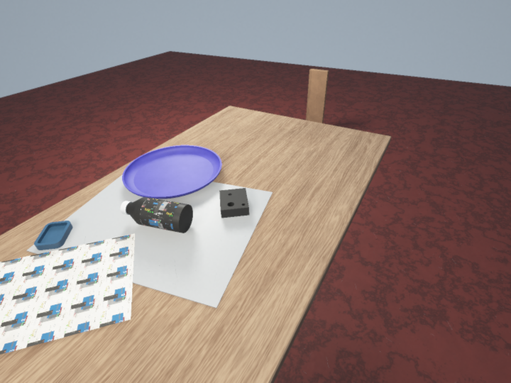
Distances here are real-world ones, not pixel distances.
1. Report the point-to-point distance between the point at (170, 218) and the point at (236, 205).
about 151 mm
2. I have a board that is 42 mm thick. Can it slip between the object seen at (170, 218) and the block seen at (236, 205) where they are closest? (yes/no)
yes
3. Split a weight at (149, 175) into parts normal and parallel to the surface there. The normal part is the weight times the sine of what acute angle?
about 90°
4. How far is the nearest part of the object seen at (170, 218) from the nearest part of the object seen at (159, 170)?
about 32 mm
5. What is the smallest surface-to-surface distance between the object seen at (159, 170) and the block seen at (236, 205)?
about 46 mm
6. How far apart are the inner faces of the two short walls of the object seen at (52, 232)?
about 61 mm
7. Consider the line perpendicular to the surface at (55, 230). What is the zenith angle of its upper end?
about 0°
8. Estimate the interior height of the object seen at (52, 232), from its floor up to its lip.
about 8 mm
